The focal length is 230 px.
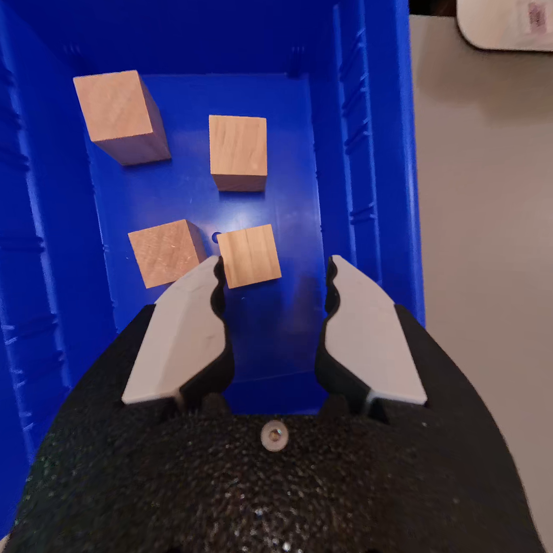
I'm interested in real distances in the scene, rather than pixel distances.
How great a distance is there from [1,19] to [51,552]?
0.235 meters

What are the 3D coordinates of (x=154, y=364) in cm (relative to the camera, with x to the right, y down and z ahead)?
(-3.5, 2.5, 6.7)

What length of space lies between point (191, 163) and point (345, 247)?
0.465 ft

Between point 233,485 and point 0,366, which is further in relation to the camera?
point 0,366

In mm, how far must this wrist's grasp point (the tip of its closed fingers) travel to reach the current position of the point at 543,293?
296

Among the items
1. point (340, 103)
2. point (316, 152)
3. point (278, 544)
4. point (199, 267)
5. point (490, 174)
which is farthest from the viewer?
point (490, 174)

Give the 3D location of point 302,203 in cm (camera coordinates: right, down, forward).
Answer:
(2.3, -6.4, 20.3)

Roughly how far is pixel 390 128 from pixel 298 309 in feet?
0.474

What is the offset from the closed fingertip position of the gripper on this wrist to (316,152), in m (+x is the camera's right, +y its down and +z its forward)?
(0.034, -0.095, 0.055)

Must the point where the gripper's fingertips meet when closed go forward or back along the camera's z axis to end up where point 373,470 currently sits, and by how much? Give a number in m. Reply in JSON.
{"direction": "back", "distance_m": 0.099}

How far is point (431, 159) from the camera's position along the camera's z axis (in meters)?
0.218

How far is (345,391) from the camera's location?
6.8 cm

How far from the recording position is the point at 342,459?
0.045 metres

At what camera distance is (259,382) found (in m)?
0.207

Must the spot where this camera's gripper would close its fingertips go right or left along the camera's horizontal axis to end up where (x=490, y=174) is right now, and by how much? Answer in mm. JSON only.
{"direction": "right", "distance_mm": 209}

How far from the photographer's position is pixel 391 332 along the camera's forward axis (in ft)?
0.256

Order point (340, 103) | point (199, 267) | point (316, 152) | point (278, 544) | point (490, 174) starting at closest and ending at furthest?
1. point (278, 544)
2. point (199, 267)
3. point (340, 103)
4. point (316, 152)
5. point (490, 174)

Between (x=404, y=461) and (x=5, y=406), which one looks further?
(x=5, y=406)

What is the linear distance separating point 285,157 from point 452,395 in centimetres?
19.6

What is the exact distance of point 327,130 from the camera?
0.175 meters

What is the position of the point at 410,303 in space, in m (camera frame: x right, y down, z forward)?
(0.068, 0.014, 0.117)

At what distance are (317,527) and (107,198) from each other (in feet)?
0.747

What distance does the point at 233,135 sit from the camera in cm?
15.6

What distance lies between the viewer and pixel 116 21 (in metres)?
0.144

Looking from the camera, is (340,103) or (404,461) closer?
(404,461)

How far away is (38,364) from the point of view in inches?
5.06

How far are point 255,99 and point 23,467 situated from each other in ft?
0.914
